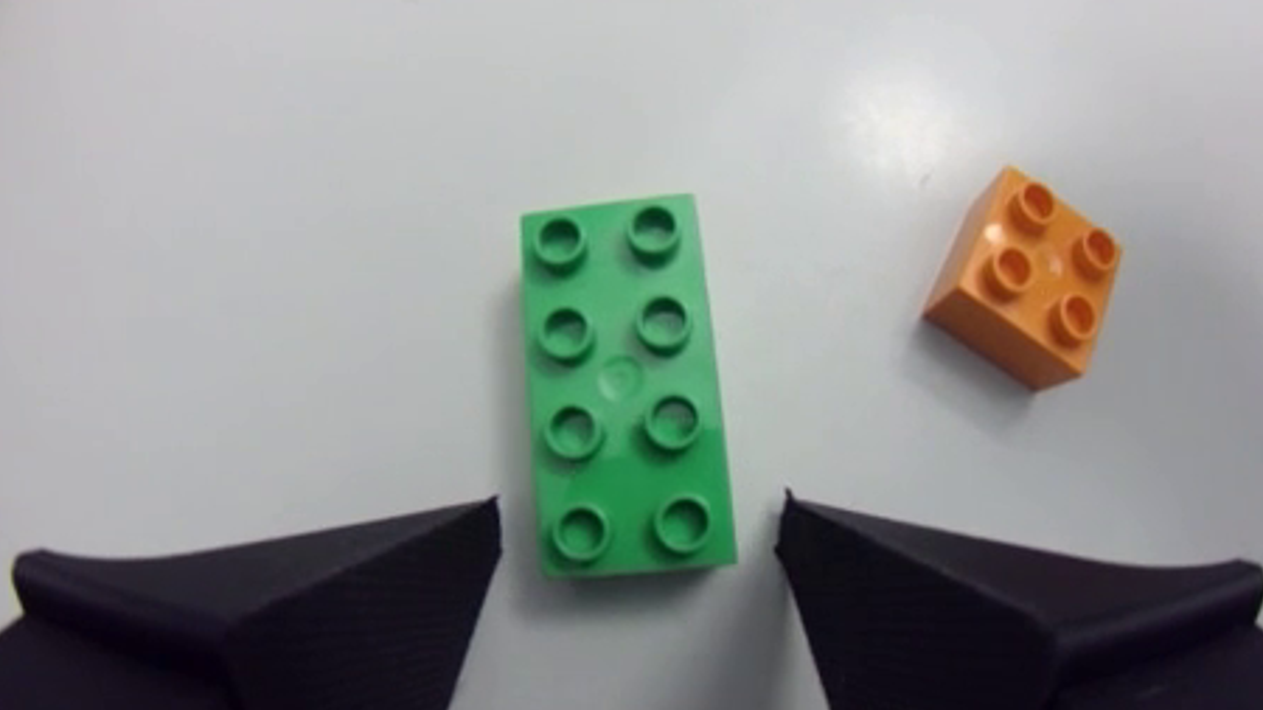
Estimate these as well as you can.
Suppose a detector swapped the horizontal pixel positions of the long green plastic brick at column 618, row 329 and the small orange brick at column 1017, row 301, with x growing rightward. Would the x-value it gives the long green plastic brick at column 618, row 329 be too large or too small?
too large

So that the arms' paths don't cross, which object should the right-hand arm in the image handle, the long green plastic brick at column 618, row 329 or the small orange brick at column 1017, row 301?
the small orange brick

